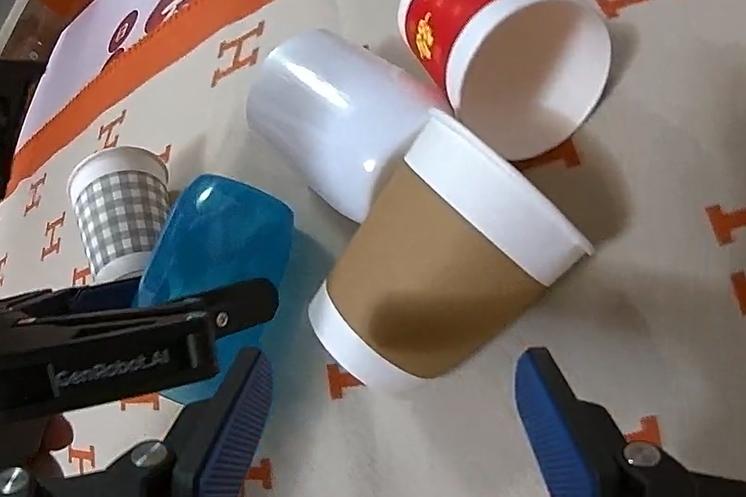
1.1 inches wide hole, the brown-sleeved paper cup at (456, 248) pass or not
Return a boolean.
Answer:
False
